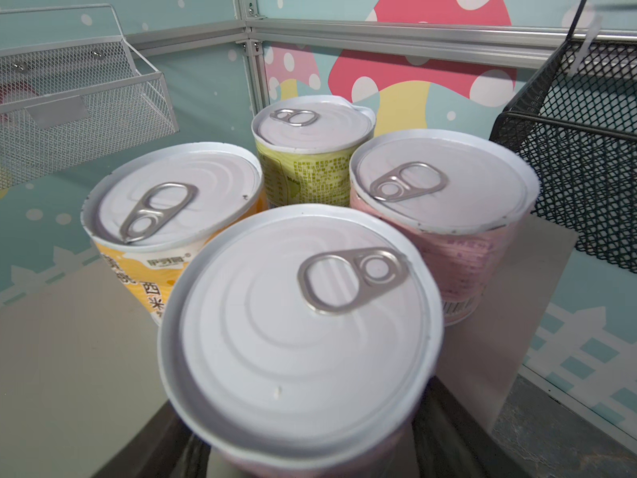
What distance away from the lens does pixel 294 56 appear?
52.1cm

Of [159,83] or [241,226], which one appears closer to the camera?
[241,226]

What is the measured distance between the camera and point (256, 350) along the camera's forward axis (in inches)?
2.62

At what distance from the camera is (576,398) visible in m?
0.445

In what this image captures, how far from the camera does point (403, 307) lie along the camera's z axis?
0.072 meters

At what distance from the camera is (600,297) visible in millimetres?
358

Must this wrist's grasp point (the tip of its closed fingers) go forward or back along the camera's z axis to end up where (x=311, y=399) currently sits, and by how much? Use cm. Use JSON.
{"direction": "back", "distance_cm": 3.8}

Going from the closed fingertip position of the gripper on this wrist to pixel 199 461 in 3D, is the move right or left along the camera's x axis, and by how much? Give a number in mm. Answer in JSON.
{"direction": "left", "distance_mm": 33}

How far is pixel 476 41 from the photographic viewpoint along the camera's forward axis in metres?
0.295

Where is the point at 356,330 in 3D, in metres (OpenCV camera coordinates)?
(0.009, 0.021, 0.068)

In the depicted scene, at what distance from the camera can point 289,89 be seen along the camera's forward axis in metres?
0.574

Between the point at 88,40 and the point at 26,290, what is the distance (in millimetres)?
425

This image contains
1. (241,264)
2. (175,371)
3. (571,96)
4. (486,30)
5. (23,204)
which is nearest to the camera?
(175,371)

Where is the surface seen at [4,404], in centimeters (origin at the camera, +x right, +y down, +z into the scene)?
(-13.6, 6.7, 11.5)

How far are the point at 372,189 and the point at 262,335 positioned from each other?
0.232 ft

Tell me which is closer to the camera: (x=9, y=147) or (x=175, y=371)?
(x=175, y=371)

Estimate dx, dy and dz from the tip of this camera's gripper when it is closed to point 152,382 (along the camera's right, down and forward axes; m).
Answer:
(-0.071, 0.013, 0.024)

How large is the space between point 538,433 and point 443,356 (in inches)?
17.06

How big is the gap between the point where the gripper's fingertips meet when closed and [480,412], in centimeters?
7.0

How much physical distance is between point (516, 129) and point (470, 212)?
125 mm

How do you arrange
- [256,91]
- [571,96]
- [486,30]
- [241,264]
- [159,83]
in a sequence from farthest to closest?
[256,91], [159,83], [486,30], [571,96], [241,264]

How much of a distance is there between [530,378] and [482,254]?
1.692 ft

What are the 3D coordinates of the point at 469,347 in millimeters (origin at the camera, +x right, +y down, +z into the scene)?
(70, 47, 127)

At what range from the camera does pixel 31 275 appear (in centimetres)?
47.5

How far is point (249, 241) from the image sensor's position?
0.304 feet

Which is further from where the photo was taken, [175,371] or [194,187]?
[194,187]

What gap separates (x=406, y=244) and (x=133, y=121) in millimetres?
416
